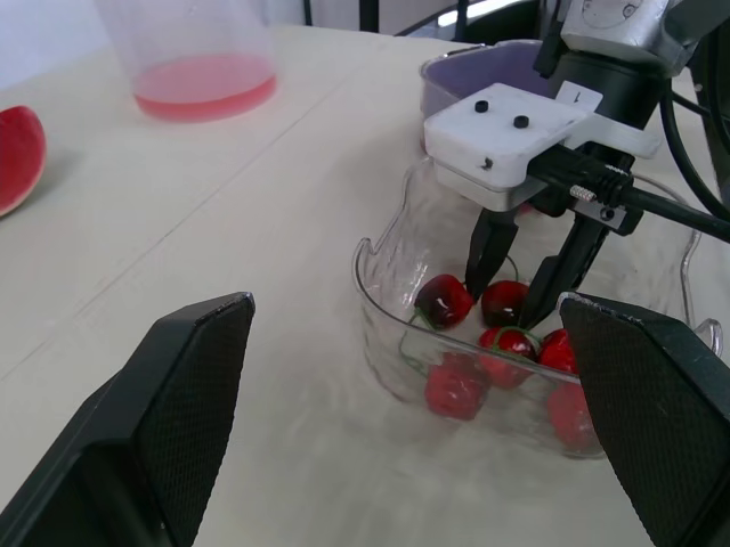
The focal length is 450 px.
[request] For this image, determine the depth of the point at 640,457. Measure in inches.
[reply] Estimated at 2.8 in.
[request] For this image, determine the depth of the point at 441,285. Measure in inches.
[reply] Estimated at 10.1 in.
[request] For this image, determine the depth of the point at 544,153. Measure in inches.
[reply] Estimated at 6.2 in.
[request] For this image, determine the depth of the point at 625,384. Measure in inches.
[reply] Estimated at 3.0 in.
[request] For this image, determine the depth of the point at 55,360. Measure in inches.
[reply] Estimated at 9.9 in.
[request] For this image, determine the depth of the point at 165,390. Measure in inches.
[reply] Estimated at 2.4 in.
